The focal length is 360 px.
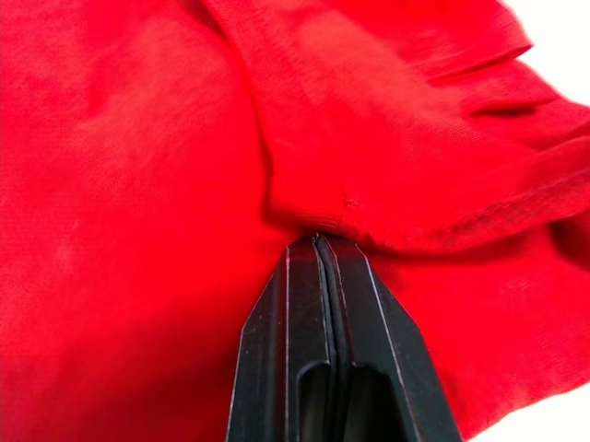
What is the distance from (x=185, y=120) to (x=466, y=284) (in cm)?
9.1

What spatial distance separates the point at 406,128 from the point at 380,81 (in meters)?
0.023

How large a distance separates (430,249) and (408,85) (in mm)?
64

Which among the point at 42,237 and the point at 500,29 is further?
the point at 500,29

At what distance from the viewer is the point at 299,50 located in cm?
12.2

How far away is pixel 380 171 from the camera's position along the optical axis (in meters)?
0.105

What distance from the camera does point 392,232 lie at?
93 mm

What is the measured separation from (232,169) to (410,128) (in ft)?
0.184

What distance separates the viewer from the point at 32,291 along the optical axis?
8.4 cm

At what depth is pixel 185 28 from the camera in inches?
4.95

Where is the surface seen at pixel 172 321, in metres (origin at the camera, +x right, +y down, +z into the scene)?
(-0.029, 0.024, 0.084)

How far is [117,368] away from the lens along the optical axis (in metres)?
0.080

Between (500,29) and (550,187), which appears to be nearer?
(550,187)

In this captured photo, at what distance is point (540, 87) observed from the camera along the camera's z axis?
13.1 centimetres

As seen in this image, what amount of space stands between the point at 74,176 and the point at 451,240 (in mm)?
102

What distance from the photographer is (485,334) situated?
0.284 ft

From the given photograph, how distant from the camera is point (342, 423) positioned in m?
0.061

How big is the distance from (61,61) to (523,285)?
155mm

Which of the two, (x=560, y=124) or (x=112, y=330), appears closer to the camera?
(x=112, y=330)

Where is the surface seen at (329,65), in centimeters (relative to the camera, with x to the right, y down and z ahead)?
(1.1, -5.1, 12.2)

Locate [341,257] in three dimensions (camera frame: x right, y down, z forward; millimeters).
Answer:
(10, 8, 76)
